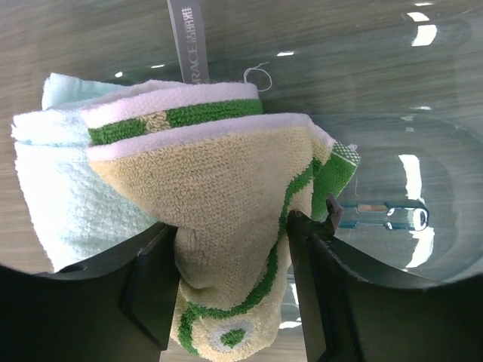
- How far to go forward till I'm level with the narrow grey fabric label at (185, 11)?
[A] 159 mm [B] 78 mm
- [B]
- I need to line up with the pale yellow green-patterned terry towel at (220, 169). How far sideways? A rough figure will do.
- left: 5 mm
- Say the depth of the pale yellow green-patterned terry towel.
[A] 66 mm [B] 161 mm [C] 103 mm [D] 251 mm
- [C]
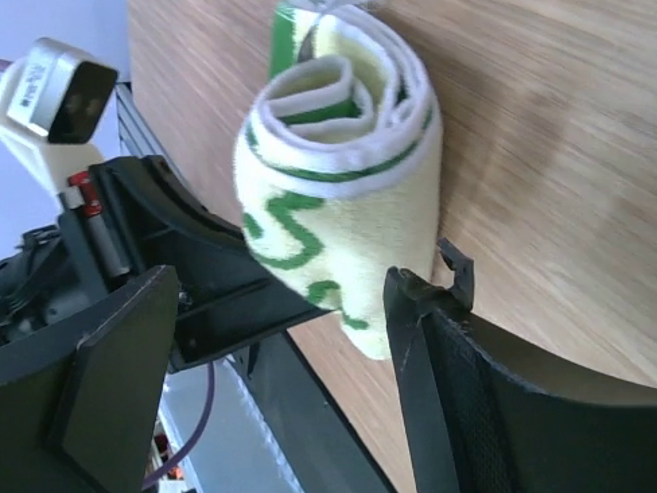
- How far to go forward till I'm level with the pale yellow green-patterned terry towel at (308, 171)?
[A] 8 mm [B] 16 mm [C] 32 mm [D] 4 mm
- [C]
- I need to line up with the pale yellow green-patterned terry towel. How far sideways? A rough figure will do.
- right: 9 mm
